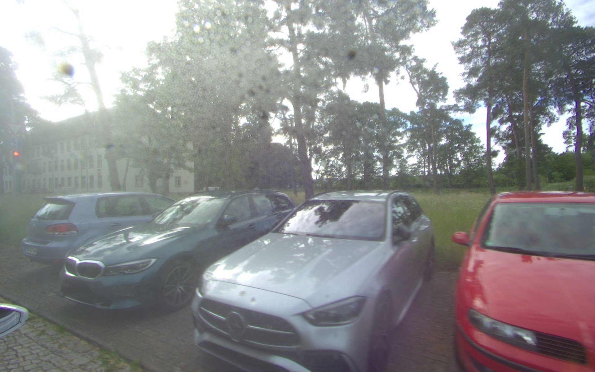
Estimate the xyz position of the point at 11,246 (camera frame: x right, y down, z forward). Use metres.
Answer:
(-7.24, 1.33, 7.70)

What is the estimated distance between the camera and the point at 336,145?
55733 millimetres

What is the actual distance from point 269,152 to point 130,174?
176 feet

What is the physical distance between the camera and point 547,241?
4.09 m

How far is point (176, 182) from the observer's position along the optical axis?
6281 centimetres

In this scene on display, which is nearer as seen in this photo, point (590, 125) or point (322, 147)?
point (322, 147)

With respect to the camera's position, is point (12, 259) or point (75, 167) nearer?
point (12, 259)

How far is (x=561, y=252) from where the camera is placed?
4.01m

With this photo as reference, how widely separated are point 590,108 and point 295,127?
43847 mm

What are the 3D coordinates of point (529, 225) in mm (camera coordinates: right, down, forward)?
(2807, 400, 3692)

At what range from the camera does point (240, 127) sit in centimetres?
2406

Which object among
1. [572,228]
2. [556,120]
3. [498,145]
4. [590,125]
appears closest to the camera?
[572,228]

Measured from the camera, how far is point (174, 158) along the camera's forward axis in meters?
33.7

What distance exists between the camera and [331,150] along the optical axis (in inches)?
2199

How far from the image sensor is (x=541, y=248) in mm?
3543

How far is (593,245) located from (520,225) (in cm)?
68

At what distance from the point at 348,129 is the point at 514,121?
36.9 m

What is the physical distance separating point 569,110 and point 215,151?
37255 millimetres

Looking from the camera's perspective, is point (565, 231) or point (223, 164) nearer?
point (565, 231)

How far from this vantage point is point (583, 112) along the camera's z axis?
32.4 metres

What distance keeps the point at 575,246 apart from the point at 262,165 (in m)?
8.05

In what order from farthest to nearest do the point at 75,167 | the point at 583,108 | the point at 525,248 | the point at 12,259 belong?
the point at 75,167 → the point at 583,108 → the point at 12,259 → the point at 525,248

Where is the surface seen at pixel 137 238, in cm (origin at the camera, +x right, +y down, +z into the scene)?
(-211, 59, 401)
